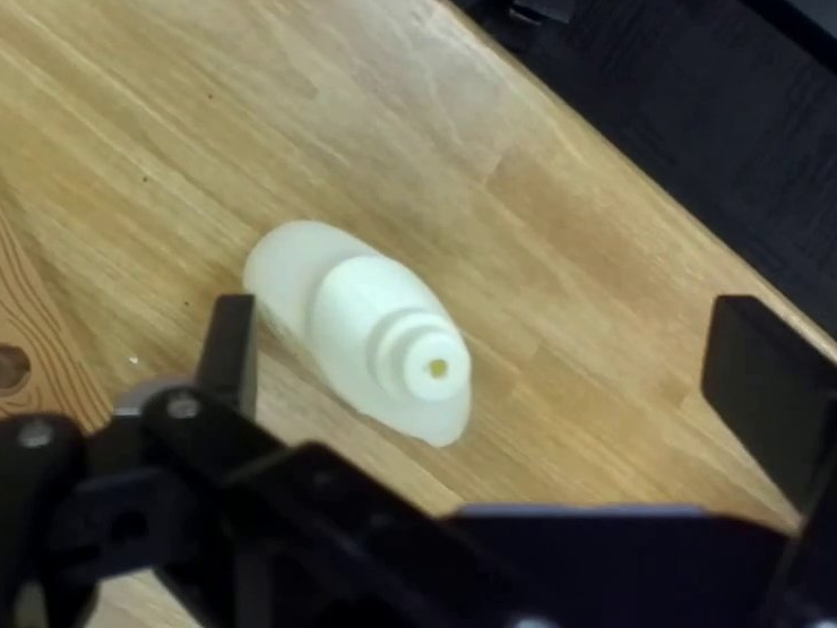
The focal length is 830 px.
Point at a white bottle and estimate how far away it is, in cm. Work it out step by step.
Location: (347, 303)
Endpoints: (323, 377), (417, 277)
Apparent size = sqrt((417 - 323)^2 + (377 - 277)^2) = 137 px
Real size: about 2.9 cm
Distance = focal length * real size / apparent size = 830 * 2.9 / 137 = 17.6 cm
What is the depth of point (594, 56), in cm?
108.5
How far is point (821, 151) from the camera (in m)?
1.177
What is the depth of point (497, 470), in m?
0.261
